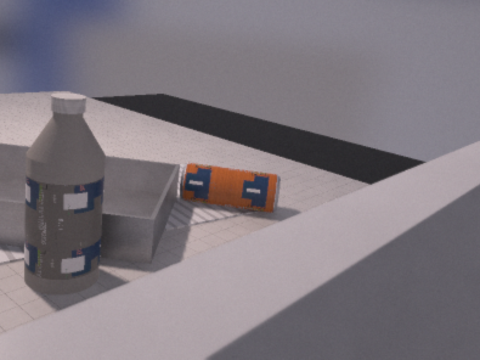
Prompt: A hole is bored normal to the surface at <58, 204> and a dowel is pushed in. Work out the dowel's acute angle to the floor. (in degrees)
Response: 0

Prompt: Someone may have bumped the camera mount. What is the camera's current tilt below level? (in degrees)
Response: 18

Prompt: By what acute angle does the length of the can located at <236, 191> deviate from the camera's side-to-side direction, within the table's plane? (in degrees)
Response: 4

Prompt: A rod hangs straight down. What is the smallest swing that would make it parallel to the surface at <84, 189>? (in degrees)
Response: 0

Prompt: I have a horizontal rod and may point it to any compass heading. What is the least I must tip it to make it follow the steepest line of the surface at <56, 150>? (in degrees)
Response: 58

